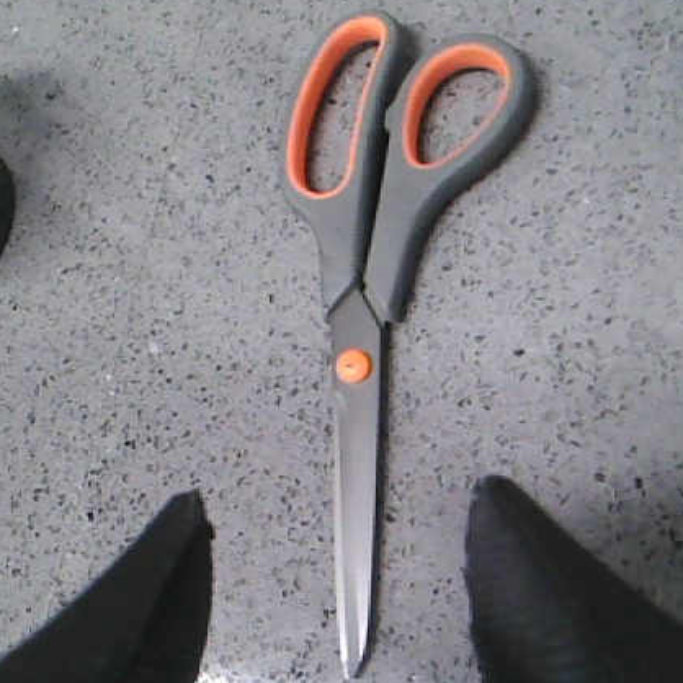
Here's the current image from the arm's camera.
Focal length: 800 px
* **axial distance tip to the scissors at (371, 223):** 140 millimeters
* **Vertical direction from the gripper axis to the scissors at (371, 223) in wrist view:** up
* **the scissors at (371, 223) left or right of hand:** right
